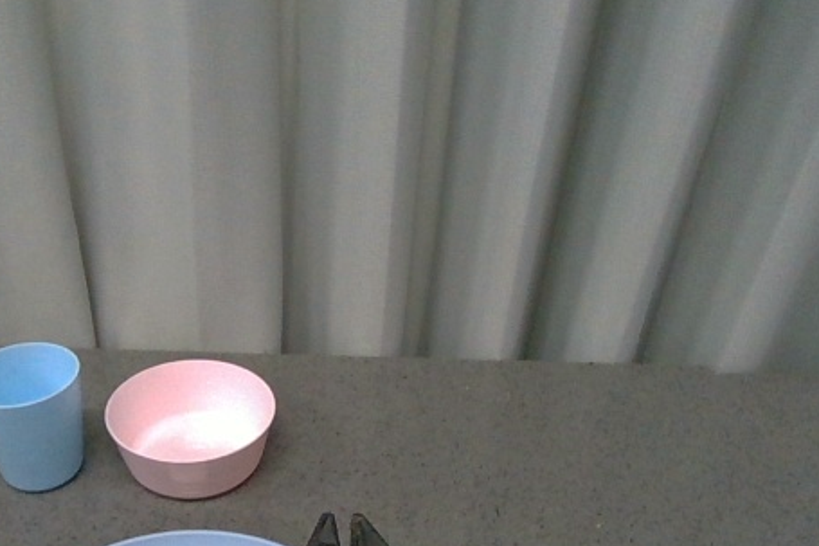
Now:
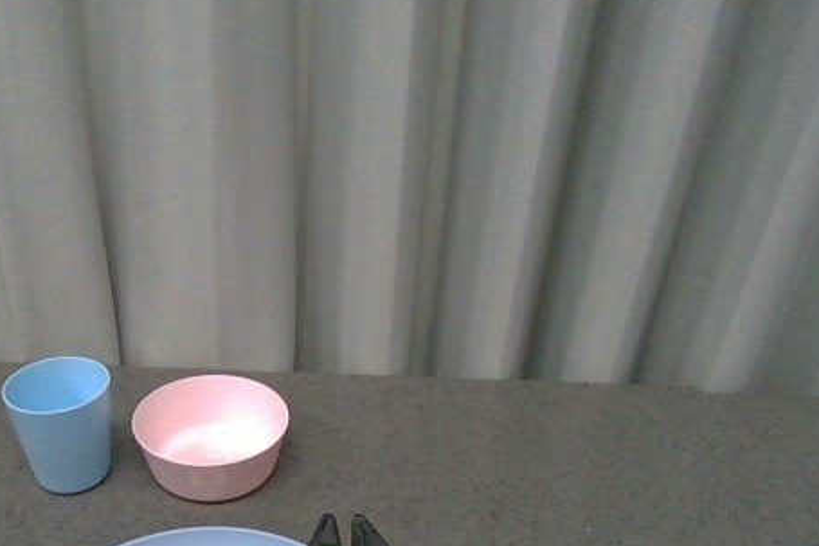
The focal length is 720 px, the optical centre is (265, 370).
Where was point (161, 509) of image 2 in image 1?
[138, 507]
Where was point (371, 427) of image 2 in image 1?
[364, 414]
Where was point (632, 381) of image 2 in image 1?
[640, 360]
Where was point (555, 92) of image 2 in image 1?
[564, 49]
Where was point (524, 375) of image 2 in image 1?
[525, 354]
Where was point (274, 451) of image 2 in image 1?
[260, 443]
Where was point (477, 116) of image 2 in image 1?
[479, 76]
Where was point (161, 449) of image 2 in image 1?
[136, 443]
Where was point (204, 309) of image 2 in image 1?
[184, 287]
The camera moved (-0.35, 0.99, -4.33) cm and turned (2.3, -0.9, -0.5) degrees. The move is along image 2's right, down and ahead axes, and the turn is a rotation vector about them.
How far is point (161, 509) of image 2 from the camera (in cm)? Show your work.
Same point in image 1: (138, 507)
Lens distortion: small
With the camera's turn undone = (138, 507) rotated by (-2.3, 0.9, 0.5) degrees = (147, 536)
Disparity in y = 536 − 509 = 27 px
Pixels from centre = 536 − 370 = 166 px
Depth = (focal length × move down − pixels from centre × move ahead) ÷ disparity = (720 × 0.99 − 166 × (-4.33)) ÷ 27 = (712.8 − (-718.78)) ÷ 27 = 1431.58 ÷ 27 = 53.0 cm
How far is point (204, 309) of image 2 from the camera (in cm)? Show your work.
Same point in image 1: (184, 287)
Lens distortion: small
With the camera's turn undone = (184, 287) rotated by (-2.3, 0.9, 0.5) degrees = (196, 316)
Disparity in x = 196 − 204 = -8 px, too small to triangulate
Depth by eye ≈ 67.5 cm
